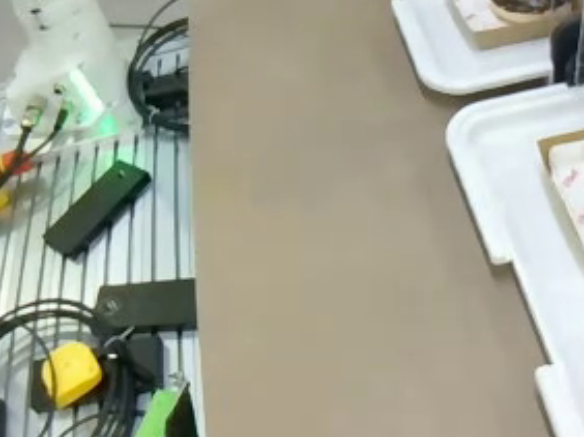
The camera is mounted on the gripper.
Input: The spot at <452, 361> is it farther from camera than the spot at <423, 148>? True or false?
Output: False
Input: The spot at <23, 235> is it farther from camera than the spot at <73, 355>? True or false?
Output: True
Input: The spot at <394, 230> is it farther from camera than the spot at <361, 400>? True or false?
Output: True
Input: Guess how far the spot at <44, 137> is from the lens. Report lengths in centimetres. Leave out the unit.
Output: 102.0
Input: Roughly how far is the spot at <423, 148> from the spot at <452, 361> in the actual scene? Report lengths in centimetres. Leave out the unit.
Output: 22.7
